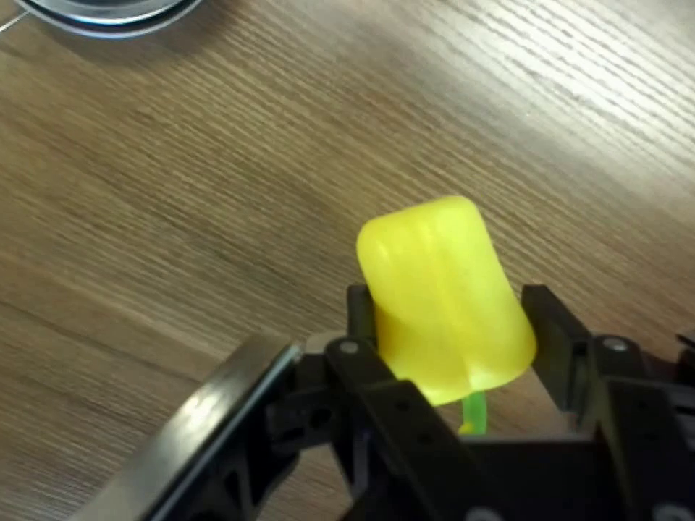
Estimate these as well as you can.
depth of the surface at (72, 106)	0.230 m
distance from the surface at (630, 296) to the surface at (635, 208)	0.044 m
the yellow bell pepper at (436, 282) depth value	0.153 m
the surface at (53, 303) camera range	0.254 m
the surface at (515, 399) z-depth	0.274 m
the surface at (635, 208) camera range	0.246 m
